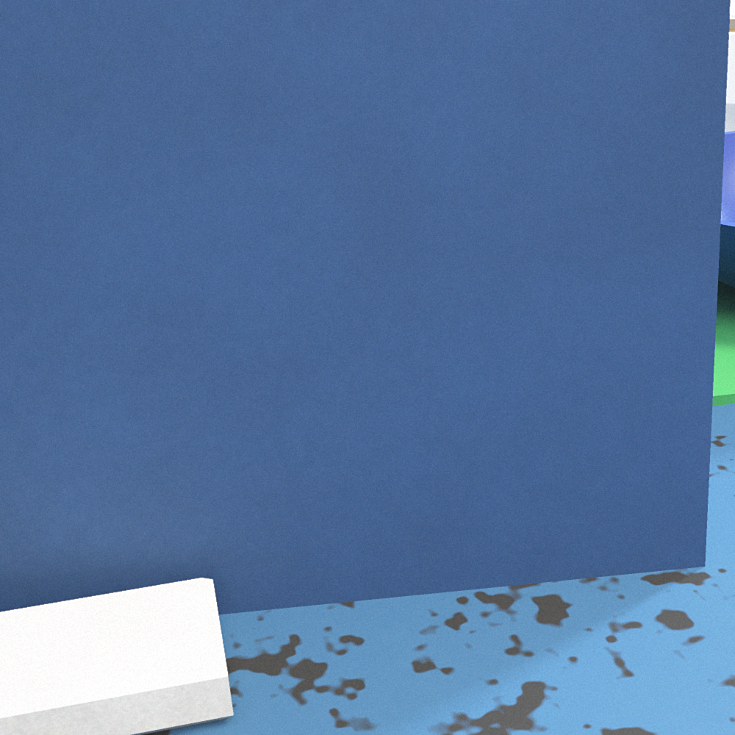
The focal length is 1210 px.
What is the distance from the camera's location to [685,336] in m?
0.22

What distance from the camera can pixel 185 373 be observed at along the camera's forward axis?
8.37 inches

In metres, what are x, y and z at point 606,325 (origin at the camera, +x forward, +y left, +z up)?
(0.215, -0.043, 0.008)

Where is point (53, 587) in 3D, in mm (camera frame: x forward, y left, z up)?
(228, 59, -42)

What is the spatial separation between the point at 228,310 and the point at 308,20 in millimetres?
51

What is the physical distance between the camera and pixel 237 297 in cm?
20.8

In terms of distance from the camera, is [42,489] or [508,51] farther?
[42,489]

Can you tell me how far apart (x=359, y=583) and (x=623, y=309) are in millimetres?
72

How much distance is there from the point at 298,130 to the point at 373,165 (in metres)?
0.01

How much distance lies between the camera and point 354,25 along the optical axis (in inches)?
7.54

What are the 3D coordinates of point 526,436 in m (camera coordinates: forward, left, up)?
(0.222, -0.029, -0.013)

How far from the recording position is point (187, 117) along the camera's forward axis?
19.5cm

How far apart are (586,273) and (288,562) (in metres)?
0.08

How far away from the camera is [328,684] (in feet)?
0.69

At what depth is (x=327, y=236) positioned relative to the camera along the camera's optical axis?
20.5cm

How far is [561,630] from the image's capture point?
8.67 inches

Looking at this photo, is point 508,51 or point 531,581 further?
point 531,581

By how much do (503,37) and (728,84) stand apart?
5.472ft

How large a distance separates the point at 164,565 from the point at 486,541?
0.06m

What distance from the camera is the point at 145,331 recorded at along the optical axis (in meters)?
0.21
